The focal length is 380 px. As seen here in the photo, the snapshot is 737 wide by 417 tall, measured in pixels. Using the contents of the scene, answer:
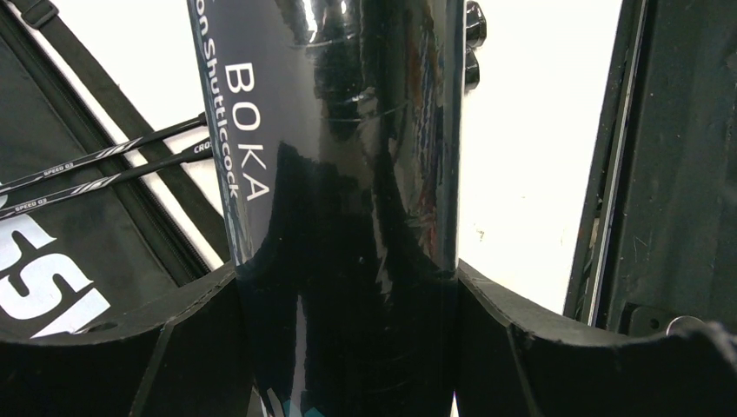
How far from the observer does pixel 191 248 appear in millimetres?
253

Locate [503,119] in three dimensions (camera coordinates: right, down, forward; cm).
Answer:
(9.9, -6.8, 27.1)

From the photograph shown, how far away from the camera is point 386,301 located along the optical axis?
0.285 feet

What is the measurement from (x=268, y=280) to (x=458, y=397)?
0.210 feet

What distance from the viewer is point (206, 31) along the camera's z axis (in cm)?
7.7

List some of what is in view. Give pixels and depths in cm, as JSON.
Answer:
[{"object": "tube", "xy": [348, 174], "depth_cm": 7.8}]

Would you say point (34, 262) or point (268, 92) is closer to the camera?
point (268, 92)

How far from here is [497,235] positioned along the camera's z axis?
0.847 ft

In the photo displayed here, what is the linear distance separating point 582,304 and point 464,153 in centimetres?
13.0

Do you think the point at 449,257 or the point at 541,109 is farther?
the point at 541,109

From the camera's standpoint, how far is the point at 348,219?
8.0 cm

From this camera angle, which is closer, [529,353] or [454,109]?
[529,353]

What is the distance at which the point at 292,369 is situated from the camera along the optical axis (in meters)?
0.095

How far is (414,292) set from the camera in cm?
8.9

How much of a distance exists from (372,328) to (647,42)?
0.328 metres

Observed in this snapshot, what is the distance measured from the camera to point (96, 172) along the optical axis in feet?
0.840

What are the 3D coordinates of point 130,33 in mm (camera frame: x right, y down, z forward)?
(-180, -137, 283)
